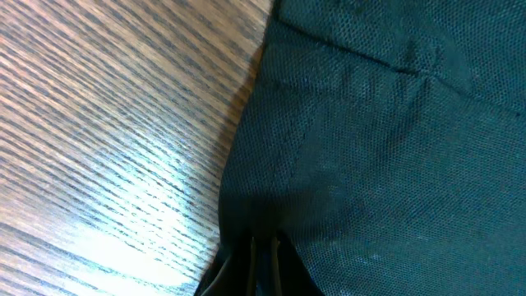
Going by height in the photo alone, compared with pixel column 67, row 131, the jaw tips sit lower.
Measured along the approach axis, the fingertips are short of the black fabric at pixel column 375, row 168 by 1 centimetre.
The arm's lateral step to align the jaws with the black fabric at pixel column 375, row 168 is 4 centimetres to the right.
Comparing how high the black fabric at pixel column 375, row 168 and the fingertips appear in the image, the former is higher.
